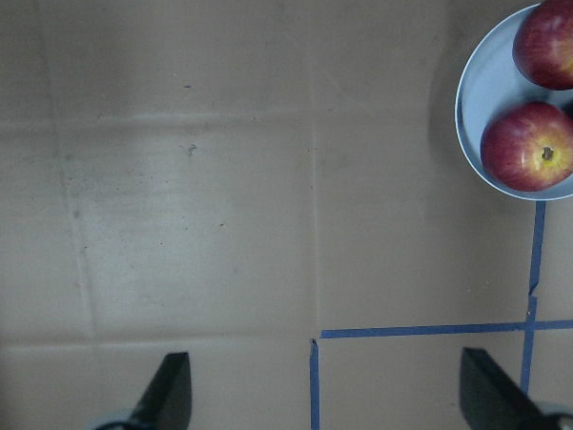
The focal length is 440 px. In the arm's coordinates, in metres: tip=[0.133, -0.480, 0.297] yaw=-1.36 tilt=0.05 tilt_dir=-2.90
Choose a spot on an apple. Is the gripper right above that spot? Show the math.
Apple: at (532, 143)
Where the gripper would land: (303, 215)
Offset right in the picture ~ 0.192 m
Offset up in the picture ~ 0.068 m
Picture right, in the arm's axes = (cos(yaw), sin(yaw)) = (cos(-1.36), sin(-1.36)) = (0.209, -0.978)
Picture up, in the arm's axes = (-sin(yaw), cos(yaw)) = (0.978, 0.209)
Move = offset right * picture right + offset up * picture up = 0.192 * (0.209, -0.978) + 0.068 * (0.978, 0.209) = (0.107, -0.174) m
Target = tip + move = (0.133, -0.480) + (0.107, -0.174) = (0.240, -0.654) m
Distance to move = sqrt(0.107**2 + (-0.174)**2) = 0.204 m
Lined up (within 0.02 m)? 0.204 >= 0.02, so no
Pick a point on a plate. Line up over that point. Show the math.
Plate: at (492, 86)
Where the gripper would land: (303, 215)
Offset right in the picture ~ 0.182 m
Offset up in the picture ~ 0.122 m
Picture right, in the arm's axes = (cos(yaw), sin(yaw)) = (cos(-1.36), sin(-1.36)) = (0.209, -0.978)
Picture up, in the arm's axes = (-sin(yaw), cos(yaw)) = (0.978, 0.209)
Move = offset right * picture right + offset up * picture up = 0.182 * (0.209, -0.978) + 0.122 * (0.978, 0.209) = (0.157, -0.152) m
Target = tip + move = (0.133, -0.480) + (0.157, -0.152) = (0.290, -0.632) m
Distance to move = sqrt(0.157**2 + (-0.152)**2) = 0.219 m
Already lined up (within 0.02 m)? 0.219 >= 0.02, so no
